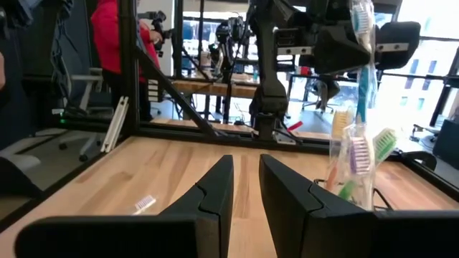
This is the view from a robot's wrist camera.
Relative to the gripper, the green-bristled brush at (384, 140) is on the right.
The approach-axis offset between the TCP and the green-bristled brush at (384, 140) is 79mm.
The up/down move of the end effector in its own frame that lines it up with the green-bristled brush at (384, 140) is 22mm down.
